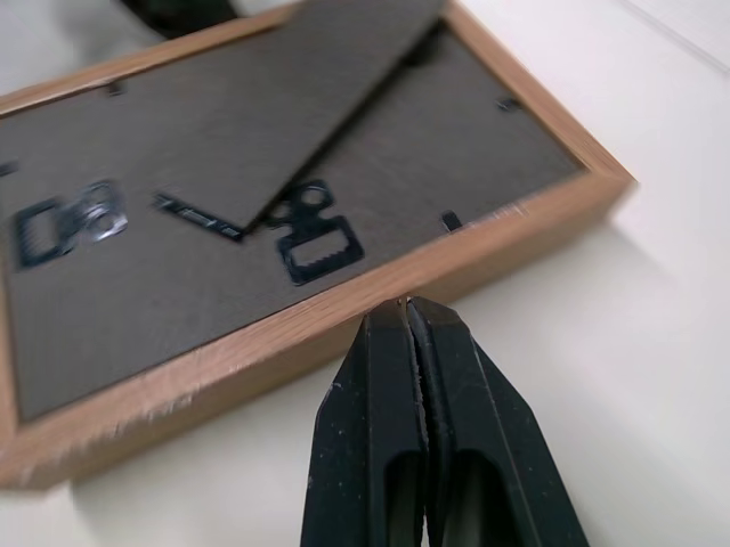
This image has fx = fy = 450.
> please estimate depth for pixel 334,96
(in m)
It's roughly 0.145 m from the lens.
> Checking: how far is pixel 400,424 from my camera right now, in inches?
Depth: 2.4 in.
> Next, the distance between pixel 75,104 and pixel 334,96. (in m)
The distance is about 0.088 m.
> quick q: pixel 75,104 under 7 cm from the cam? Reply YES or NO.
NO
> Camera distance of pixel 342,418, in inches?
Depth: 2.5 in.
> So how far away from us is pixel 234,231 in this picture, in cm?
Estimated at 12.1 cm.
